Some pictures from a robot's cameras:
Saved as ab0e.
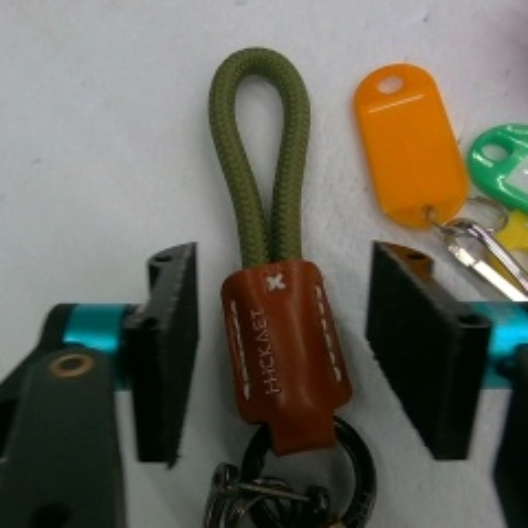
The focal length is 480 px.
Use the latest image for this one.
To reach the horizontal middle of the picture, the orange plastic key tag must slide left.
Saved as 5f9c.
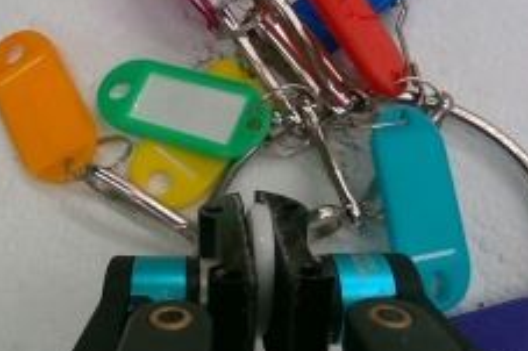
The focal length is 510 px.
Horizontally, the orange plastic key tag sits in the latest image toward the left.
